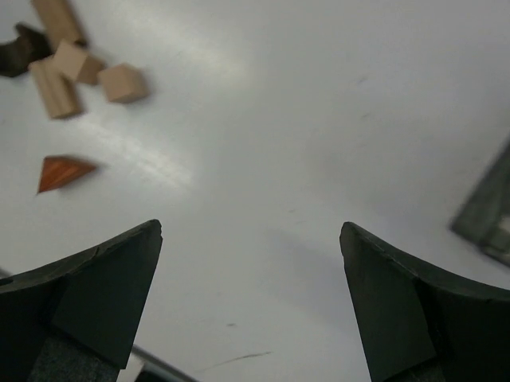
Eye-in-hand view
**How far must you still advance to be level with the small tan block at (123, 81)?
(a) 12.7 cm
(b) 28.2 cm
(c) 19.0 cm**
c

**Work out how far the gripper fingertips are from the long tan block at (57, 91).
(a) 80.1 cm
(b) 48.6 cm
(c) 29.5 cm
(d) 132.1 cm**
c

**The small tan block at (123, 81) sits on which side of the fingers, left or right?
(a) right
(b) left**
b

